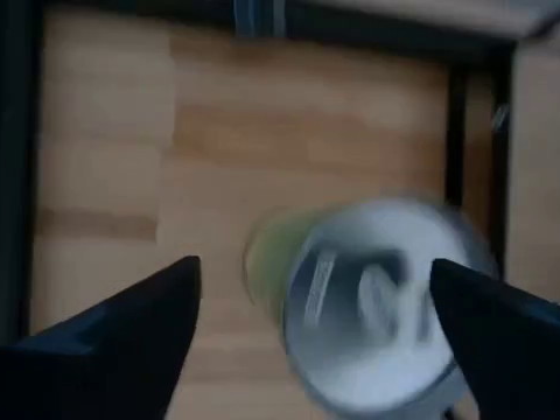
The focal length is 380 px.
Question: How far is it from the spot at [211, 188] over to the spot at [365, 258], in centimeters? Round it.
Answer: 11 cm

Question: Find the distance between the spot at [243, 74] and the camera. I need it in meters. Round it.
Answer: 0.20 m

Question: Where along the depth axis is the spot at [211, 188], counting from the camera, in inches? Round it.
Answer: 8 in

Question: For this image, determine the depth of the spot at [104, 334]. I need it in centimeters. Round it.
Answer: 6 cm

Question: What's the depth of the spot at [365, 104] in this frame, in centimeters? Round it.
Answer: 21 cm

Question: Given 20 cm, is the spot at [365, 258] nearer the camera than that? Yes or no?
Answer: yes

